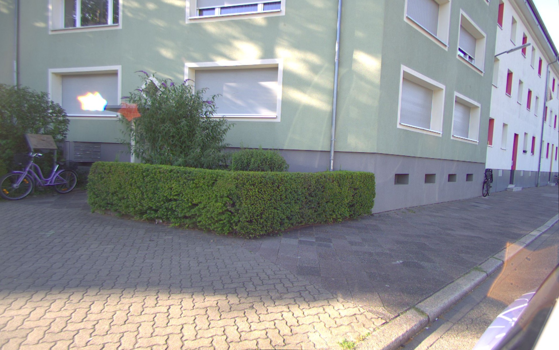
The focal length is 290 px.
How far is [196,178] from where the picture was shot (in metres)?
4.95

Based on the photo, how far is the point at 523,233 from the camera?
21.4 feet

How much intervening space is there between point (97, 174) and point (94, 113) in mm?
5990

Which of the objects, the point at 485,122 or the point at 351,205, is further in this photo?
the point at 485,122

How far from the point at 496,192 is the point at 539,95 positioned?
1229cm

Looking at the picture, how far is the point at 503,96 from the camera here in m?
15.6

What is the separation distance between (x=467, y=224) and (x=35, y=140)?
1127 centimetres

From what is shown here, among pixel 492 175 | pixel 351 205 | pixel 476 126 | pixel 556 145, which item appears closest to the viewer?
pixel 351 205

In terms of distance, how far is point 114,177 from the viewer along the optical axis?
5.49 m

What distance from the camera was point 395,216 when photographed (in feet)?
24.8

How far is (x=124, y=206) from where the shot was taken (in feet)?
18.1

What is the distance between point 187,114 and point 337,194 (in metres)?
3.80

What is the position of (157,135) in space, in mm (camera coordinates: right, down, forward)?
(-2557, -761, 6279)

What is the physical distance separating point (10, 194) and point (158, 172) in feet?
15.4

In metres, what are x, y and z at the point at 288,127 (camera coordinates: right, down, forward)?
(0.36, -1.20, 8.20)

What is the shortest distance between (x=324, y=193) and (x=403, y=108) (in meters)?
4.87

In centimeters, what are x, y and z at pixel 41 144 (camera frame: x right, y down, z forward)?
(-617, -69, 762)

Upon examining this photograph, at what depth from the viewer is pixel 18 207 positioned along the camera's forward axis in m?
6.05

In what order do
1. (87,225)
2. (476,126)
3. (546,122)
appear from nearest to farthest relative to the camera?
(87,225), (476,126), (546,122)

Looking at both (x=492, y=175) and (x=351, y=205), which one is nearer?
(x=351, y=205)

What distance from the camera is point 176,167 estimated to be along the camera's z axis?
5140 mm

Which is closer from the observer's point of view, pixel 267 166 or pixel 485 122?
pixel 267 166

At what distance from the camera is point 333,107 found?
25.5 feet
